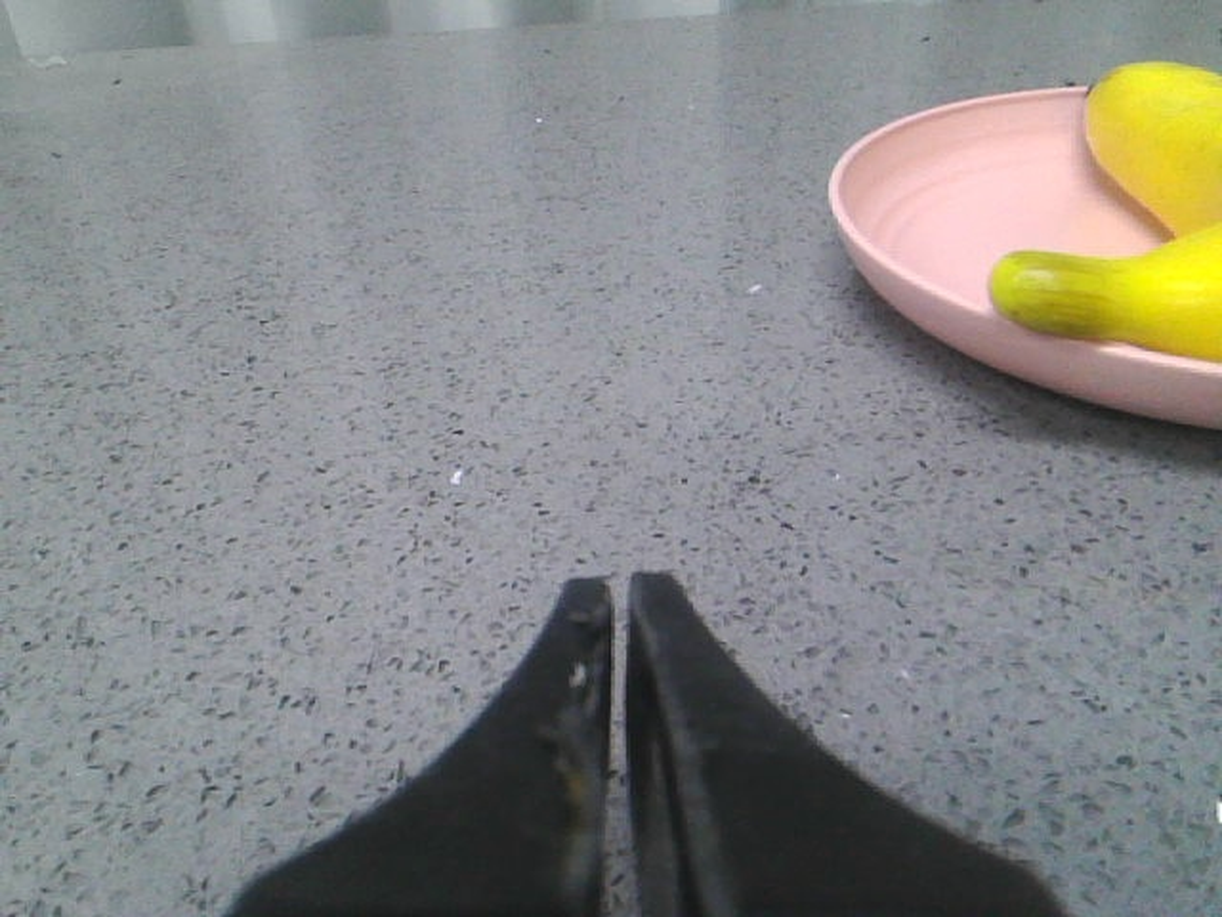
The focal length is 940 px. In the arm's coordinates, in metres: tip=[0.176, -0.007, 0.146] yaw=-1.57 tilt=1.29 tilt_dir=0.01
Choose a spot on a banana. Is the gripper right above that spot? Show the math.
Banana: at (1152, 109)
Where the gripper would land: (608, 863)
Error right in the image ≈ 0.164 m
Error up in the image ≈ 0.213 m
Image right, in the arm's axes = (cos(yaw), sin(yaw)) = (cos(-1.57), sin(-1.57)) = (0.001, -1.000)
Image up, in the arm's axes = (-sin(yaw), cos(yaw)) = (1.000, 0.001)
Move = error right × image right + error up × image up = 0.164 × (0.001, -1.000) + 0.213 × (1.000, 0.001) = (0.213, -0.164) m
New position = tip + move = (0.176, -0.007) + (0.213, -0.164) = (0.389, -0.171) m
Length of the move = √(0.213² + (-0.164)²) = 0.269 m
Lined up (within 0.02 m)? 0.269 ≥ 0.02, so no
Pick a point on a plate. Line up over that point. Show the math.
Plate: at (957, 186)
Where the gripper would land: (608, 863)
Error right in the image ≈ 0.122 m
Error up in the image ≈ 0.240 m
Image right, in the arm's axes = (cos(yaw), sin(yaw)) = (cos(-1.57), sin(-1.57)) = (0.001, -1.000)
Image up, in the arm's axes = (-sin(yaw), cos(yaw)) = (1.000, 0.001)
Move = error right × image right + error up × image up = 0.122 × (0.001, -1.000) + 0.240 × (1.000, 0.001) = (0.240, -0.122) m
New position = tip + move = (0.176, -0.007) + (0.240, -0.122) = (0.416, -0.129) m
Length of the move = √(0.240² + (-0.122)²) = 0.269 m
Already lined up (within 0.02 m)? 0.269 ≥ 0.02, so no
